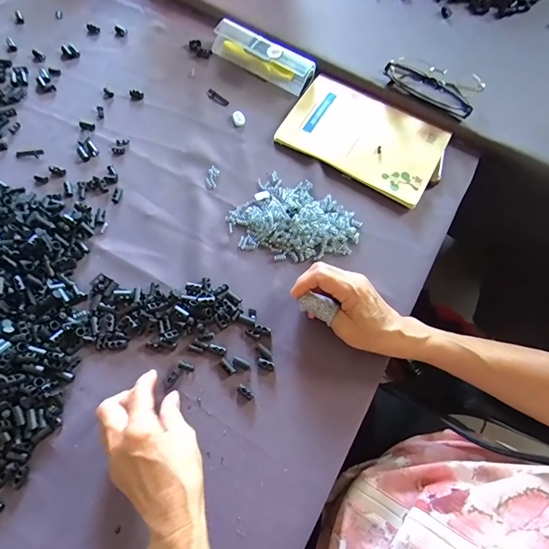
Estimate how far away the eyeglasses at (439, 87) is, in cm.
50.6
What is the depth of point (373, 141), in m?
0.478
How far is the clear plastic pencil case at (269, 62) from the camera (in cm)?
51.5
